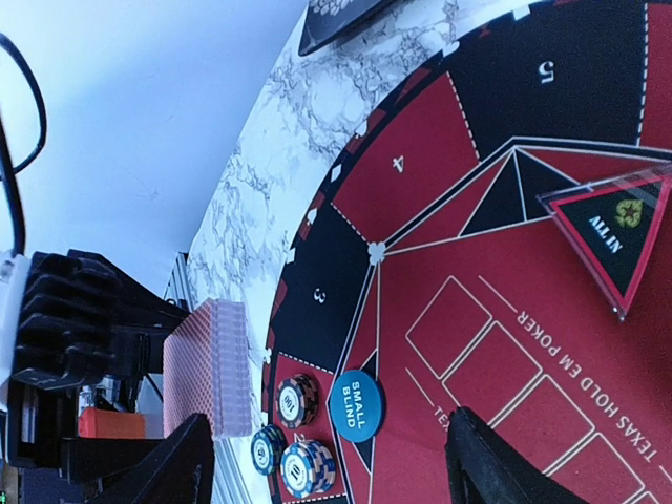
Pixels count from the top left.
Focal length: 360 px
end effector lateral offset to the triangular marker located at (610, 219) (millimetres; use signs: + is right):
+120
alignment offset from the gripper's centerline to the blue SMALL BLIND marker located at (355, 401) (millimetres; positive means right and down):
[+17, +96]
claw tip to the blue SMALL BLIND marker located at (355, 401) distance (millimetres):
135
